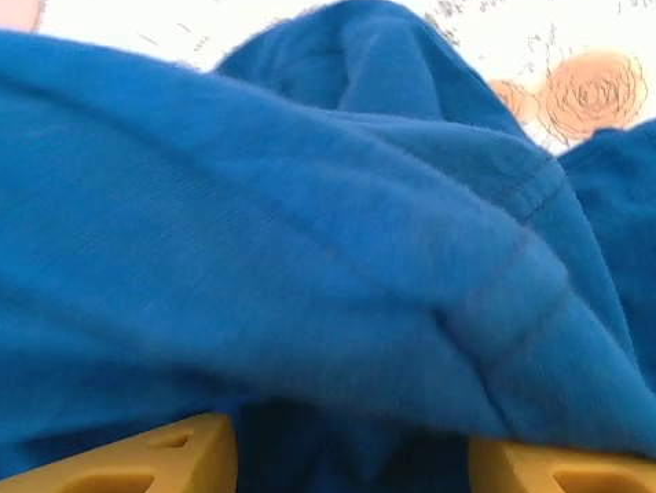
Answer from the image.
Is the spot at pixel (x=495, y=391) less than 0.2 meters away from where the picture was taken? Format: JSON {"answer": true}
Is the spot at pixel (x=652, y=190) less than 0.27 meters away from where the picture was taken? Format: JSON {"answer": true}
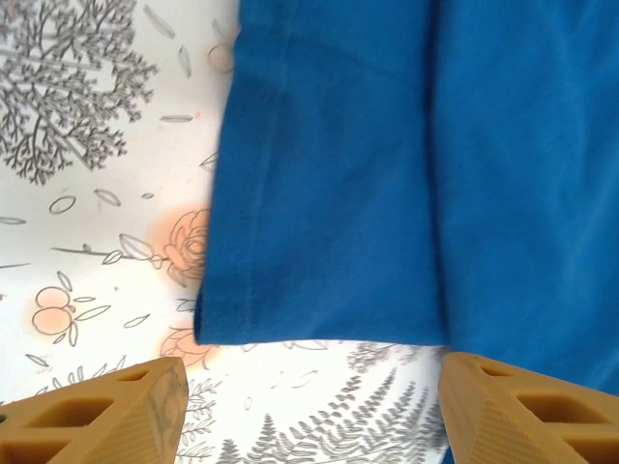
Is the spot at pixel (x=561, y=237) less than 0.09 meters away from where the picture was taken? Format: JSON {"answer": false}
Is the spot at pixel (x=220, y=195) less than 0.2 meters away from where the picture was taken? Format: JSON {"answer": true}
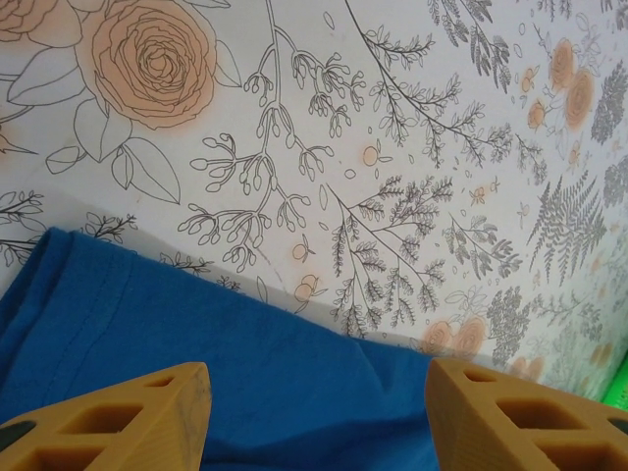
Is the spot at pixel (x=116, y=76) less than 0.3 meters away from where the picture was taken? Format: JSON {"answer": true}
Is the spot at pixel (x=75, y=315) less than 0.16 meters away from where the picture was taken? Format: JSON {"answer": true}
